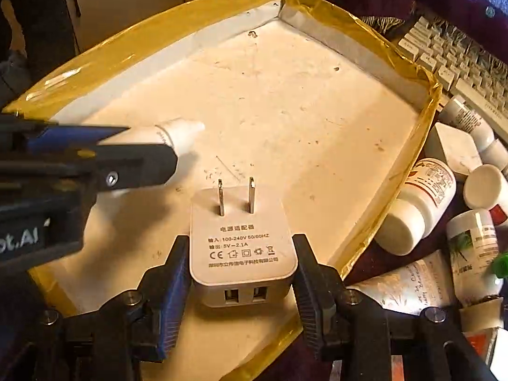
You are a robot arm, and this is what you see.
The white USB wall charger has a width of 0.039 m.
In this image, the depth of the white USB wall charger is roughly 0.103 m.
